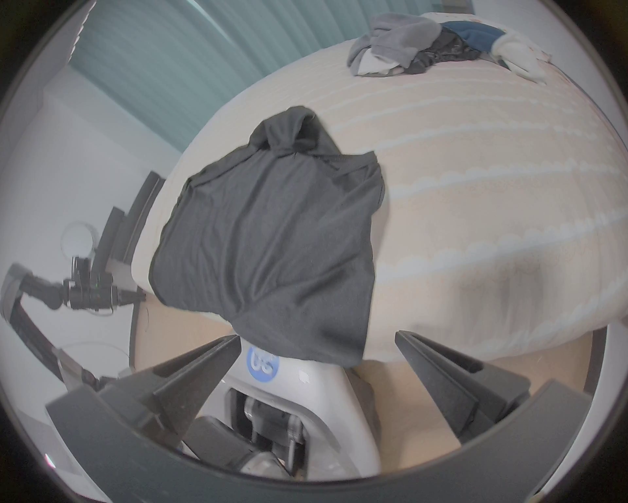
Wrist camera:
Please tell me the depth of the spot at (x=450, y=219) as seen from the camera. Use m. The spot at (x=450, y=219) sits 0.119 m from the camera.
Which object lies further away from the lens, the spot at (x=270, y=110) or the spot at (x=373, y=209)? Comparing how far the spot at (x=270, y=110) and the spot at (x=373, y=209) are from the camera, the farther is the spot at (x=270, y=110).
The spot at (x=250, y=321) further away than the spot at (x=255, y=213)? No.
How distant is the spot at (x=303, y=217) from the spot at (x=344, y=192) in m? distance from the spot at (x=344, y=192) to the spot at (x=303, y=217) is roughly 0.052 m
